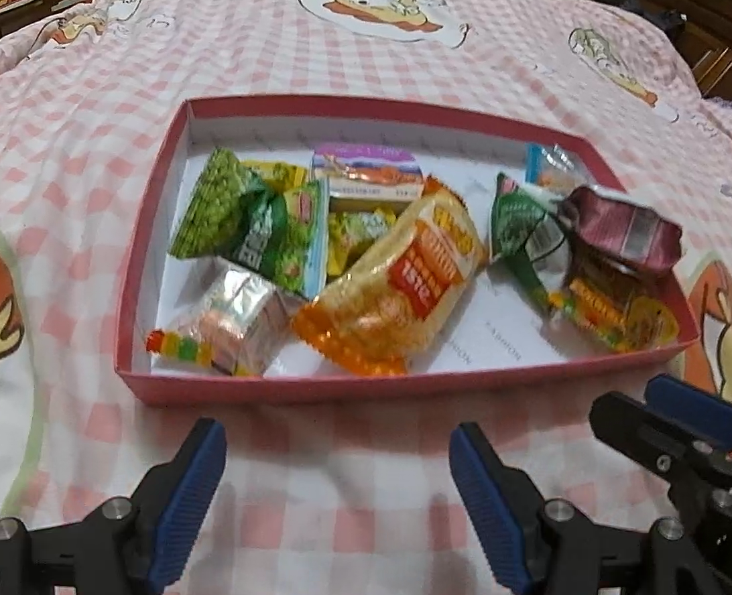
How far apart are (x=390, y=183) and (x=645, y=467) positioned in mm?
170

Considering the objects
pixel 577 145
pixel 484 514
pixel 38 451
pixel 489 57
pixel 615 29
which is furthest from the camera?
pixel 615 29

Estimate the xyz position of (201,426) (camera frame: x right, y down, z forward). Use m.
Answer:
(-0.045, 0.035, 0.102)

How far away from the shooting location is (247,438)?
14.1 centimetres

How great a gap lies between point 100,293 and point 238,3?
1.784ft

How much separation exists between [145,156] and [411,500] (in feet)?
0.78

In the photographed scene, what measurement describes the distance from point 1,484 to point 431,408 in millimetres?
184

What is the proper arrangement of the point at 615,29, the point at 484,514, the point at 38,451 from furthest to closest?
1. the point at 615,29
2. the point at 38,451
3. the point at 484,514

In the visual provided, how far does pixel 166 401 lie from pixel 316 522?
70 mm

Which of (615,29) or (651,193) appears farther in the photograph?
(615,29)

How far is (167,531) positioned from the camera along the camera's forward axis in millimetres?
67

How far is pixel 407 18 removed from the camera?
558mm

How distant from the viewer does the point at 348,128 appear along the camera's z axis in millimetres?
243

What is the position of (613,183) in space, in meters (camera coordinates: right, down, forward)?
(0.174, -0.082, 0.243)

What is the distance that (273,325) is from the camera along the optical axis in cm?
15.3

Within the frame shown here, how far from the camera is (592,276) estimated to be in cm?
19.2

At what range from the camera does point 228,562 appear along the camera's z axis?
0.12 m

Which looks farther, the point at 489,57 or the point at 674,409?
the point at 489,57

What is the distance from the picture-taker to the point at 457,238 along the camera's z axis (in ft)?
0.58

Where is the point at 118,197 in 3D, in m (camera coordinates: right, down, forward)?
(-0.130, -0.056, 0.186)

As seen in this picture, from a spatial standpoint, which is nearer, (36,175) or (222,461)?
(222,461)

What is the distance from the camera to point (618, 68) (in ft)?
2.41

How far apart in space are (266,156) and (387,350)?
0.473 ft
